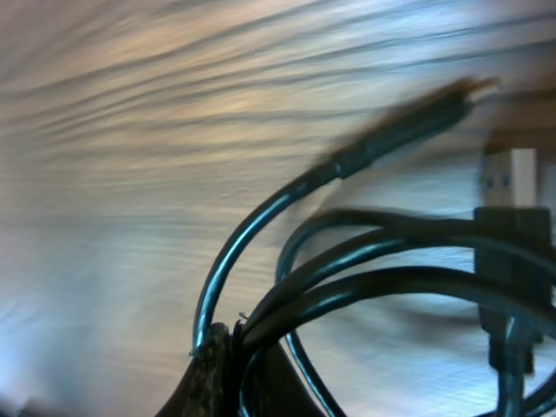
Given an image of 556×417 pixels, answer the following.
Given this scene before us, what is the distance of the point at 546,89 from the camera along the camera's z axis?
0.264 feet

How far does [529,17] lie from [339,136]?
0.05m

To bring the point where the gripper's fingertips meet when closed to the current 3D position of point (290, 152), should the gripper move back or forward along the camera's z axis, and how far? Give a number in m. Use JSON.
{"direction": "forward", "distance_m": 0.020}

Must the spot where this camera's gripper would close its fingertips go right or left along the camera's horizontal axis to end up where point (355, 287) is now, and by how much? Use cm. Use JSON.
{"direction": "right", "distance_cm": 2.4}

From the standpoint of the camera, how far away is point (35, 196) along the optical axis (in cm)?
20.1

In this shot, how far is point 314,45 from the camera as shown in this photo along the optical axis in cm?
9.6

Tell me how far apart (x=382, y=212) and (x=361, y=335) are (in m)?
0.05

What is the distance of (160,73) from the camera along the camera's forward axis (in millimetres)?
122

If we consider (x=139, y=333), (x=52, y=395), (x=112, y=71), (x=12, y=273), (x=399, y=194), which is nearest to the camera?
(x=399, y=194)

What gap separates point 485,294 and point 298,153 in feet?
0.20

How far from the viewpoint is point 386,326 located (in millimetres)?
131

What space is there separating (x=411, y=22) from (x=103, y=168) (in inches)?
5.22

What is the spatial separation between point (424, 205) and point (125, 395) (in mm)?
281

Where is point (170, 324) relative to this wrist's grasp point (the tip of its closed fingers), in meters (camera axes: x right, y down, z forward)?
(-0.051, 0.028, 0.104)

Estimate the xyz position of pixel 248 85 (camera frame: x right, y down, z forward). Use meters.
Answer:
(-0.009, -0.036, 0.110)

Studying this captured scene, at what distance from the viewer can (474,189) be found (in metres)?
0.10

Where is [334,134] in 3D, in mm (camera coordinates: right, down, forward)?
(15, -20, 106)

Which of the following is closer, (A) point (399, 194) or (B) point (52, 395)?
(A) point (399, 194)

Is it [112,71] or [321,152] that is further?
[112,71]

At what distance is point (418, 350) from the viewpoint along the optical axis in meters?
0.13

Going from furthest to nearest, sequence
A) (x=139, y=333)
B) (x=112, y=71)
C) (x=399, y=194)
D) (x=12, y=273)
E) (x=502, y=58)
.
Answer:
1. (x=12, y=273)
2. (x=139, y=333)
3. (x=112, y=71)
4. (x=399, y=194)
5. (x=502, y=58)

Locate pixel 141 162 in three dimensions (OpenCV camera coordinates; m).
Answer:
(-0.055, -0.018, 0.147)

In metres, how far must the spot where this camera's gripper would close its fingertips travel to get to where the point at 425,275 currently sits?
0.04

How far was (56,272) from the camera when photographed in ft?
0.78

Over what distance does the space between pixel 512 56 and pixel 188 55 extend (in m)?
0.09

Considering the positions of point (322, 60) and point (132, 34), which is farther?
point (132, 34)

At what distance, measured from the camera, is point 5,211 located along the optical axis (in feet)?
0.75
